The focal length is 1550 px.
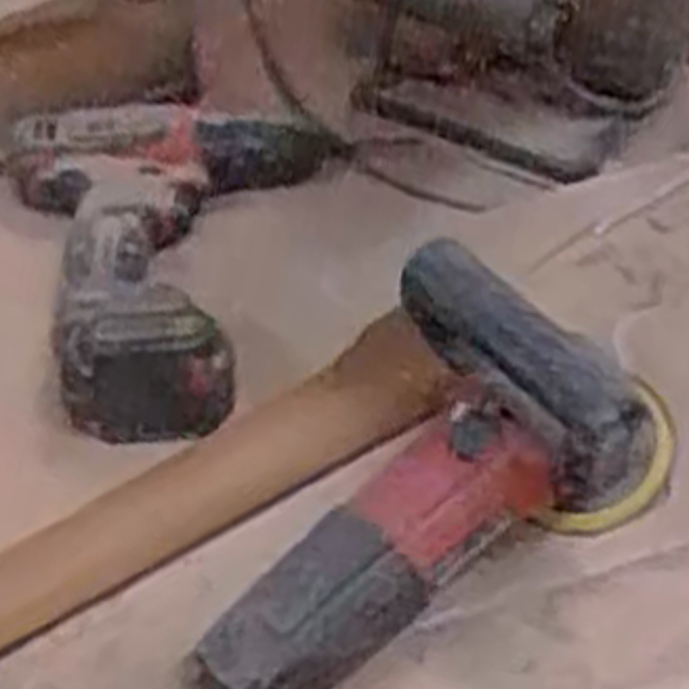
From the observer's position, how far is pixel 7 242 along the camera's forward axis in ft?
2.960

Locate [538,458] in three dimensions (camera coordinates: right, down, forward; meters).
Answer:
(0.087, 0.052, 0.698)

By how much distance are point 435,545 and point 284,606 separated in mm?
80

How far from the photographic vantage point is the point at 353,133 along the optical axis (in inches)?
37.56

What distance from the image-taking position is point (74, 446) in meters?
0.826

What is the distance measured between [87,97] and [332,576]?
341mm

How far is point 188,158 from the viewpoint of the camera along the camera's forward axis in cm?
88.5

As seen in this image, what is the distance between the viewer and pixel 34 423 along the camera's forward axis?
0.833 metres

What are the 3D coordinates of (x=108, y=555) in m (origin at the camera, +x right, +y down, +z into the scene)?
(-0.124, 0.110, 0.801)

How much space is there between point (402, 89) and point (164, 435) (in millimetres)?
258

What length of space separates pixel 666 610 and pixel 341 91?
0.374m

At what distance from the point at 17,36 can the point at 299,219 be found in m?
0.185

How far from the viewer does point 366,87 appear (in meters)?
0.940

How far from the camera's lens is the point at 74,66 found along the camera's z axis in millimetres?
879

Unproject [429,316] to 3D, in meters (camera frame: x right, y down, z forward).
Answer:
(0.038, -0.012, 0.705)

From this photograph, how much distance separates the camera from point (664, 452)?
777mm

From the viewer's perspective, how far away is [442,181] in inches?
36.54
